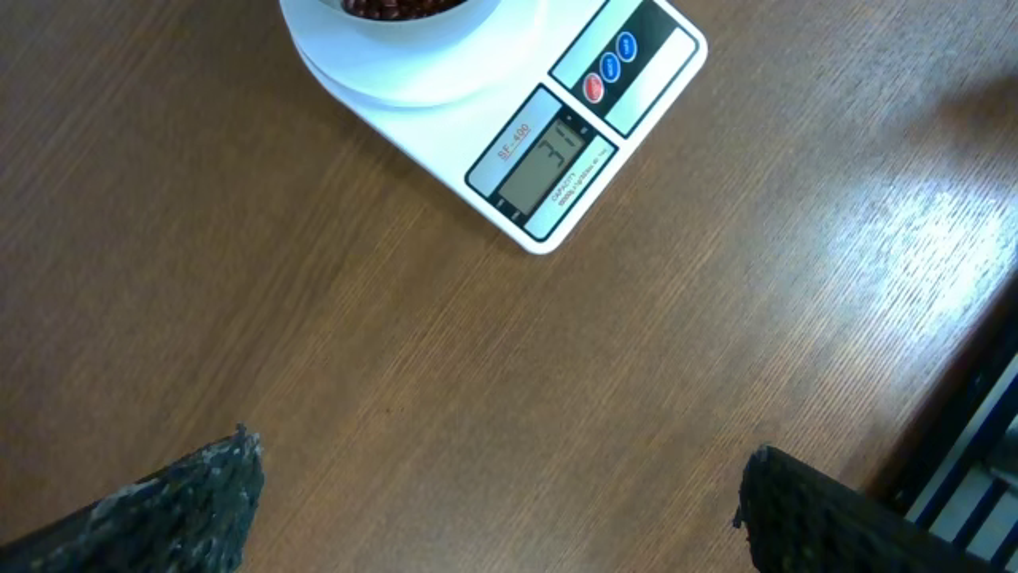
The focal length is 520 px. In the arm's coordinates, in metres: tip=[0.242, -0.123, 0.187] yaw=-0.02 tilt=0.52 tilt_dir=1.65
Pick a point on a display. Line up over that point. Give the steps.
Display: pixel (541, 156)
Going straight down, the gripper lands at: (528, 370)
Error right in the picture ≈ 0.008 m
Error up in the picture ≈ 0.116 m
Picture right, in the arm's axes = (cos(yaw), sin(yaw)) = (cos(-0.02), sin(-0.02)) = (1.000, -0.020)
Picture up, in the arm's axes = (-sin(yaw), cos(yaw)) = (0.020, 1.000)
Move = error right × picture right + error up × picture up = 0.008 × (1.000, -0.020) + 0.116 × (0.020, 1.000) = (0.010, 0.116) m
Goal = tip + move = (0.242, -0.123) + (0.010, 0.116) = (0.252, -0.007) m
Length of the move = √(0.010² + 0.116²) = 0.116 m
Already lined up (within 0.02 m)? 0.116 ≥ 0.02, so no
